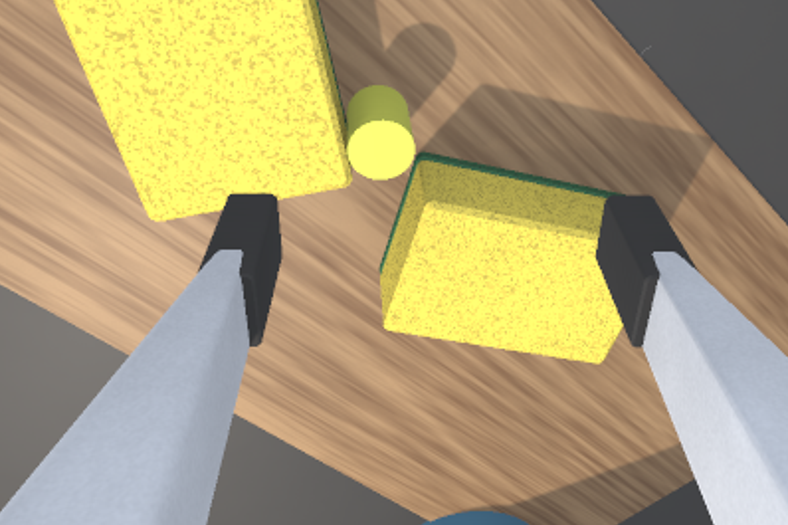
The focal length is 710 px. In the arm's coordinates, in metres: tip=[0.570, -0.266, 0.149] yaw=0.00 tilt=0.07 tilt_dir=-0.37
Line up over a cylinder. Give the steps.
Cylinder: at (379, 133)
Where the gripper would land: (401, 40)
Gap right in the image ≈ -0.010 m
Gap up in the image ≈ -0.023 m
Image right, in the arm's axes = (cos(yaw), sin(yaw)) = (cos(0.00), sin(0.00)) = (1.000, 0.000)
Image up, in the arm's axes = (-sin(yaw), cos(yaw)) = (0.000, 1.000)
Move = gap right × image right + gap up × image up = -0.010 × (1.000, 0.000) + (-0.023) × (0.000, 1.000) = (-0.010, -0.023) m
Target = tip + move = (0.570, -0.266) + (-0.010, -0.023) = (0.560, -0.289) m
Distance to move = √((-0.010)² + (-0.023)²) = 0.025 m
Already lined up (within 0.02 m)? 0.025 ≥ 0.02, so no
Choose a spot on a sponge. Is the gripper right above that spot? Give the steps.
Sponge: at (195, 18)
Where the gripper would land: (401, 40)
Gap right in the image ≈ -0.066 m
Gap up in the image ≈ 0.019 m
Image right, in the arm's axes = (cos(yaw), sin(yaw)) = (cos(0.00), sin(0.00)) = (1.000, 0.000)
Image up, in the arm's axes = (-sin(yaw), cos(yaw)) = (0.000, 1.000)
Move = gap right × image right + gap up × image up = -0.066 × (1.000, 0.000) + 0.019 × (0.000, 1.000) = (-0.066, 0.019) m
Target = tip + move = (0.570, -0.266) + (-0.066, 0.019) = (0.504, -0.247) m
Distance to move = √((-0.066)² + 0.019²) = 0.069 m
Lined up (within 0.02 m)? 0.069 ≥ 0.02, so no
